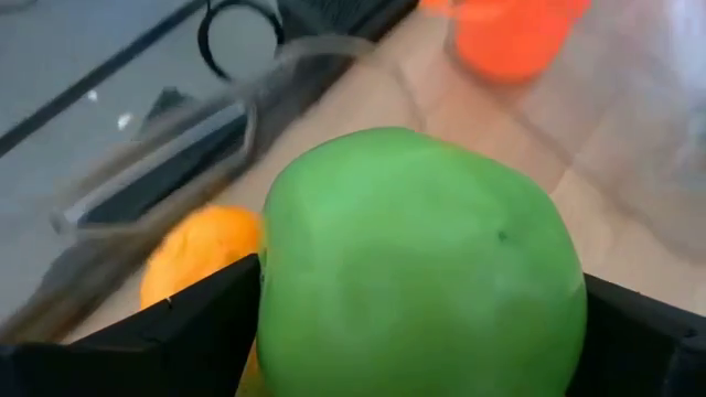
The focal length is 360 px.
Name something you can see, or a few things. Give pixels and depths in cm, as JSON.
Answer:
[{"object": "green apple", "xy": [419, 265], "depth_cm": 6.5}]

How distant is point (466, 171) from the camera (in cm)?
7.6

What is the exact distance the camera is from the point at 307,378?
0.222ft

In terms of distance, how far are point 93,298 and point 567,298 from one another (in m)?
0.218

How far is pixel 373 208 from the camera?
0.070 meters

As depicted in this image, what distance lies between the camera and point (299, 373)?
0.068 meters

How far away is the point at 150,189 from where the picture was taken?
0.204 m

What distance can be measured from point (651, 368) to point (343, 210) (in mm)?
62

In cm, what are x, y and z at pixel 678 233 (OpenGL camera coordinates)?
(18.9, -1.8, -20.7)

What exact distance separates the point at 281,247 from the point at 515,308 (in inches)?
1.85

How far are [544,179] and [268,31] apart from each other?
0.696 feet

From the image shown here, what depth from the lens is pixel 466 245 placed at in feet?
0.217

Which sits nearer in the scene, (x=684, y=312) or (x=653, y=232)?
(x=684, y=312)

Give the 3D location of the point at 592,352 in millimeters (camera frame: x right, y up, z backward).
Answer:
(51, -32, -76)

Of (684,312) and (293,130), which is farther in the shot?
(293,130)

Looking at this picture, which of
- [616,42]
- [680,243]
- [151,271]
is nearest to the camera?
[151,271]

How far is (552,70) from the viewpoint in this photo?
0.792 ft

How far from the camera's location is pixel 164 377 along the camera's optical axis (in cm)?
5.9
